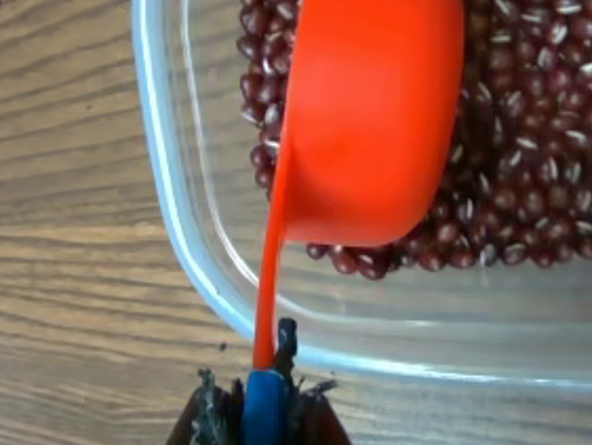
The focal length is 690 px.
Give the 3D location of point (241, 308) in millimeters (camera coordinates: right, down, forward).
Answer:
(-13, 19, 157)

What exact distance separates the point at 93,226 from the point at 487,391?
0.15 m

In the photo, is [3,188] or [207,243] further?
[3,188]

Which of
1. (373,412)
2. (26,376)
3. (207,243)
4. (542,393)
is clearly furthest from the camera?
(26,376)

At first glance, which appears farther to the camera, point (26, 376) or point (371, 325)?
point (26, 376)

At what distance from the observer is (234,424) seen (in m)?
0.08

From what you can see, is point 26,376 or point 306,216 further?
point 26,376

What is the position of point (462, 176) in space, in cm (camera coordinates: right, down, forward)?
(4.1, -1.2, 17.0)

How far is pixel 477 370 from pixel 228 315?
0.09m

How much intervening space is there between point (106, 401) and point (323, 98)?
203 mm

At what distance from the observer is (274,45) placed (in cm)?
16.6

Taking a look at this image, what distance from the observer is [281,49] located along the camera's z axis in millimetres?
165

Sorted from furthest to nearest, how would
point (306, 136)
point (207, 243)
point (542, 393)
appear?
point (542, 393) → point (207, 243) → point (306, 136)

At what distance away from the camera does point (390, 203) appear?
129mm

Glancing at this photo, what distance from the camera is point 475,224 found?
0.553 feet

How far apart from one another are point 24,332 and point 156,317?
7.2 centimetres

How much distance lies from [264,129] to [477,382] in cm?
10.4

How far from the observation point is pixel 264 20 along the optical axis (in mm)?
166

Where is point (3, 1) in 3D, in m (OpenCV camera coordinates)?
(-0.115, -0.086, 0.259)

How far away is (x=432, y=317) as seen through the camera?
0.21 metres

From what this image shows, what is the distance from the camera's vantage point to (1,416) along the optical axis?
309 mm

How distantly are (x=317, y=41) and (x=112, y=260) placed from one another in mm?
168

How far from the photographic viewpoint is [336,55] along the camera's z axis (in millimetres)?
119
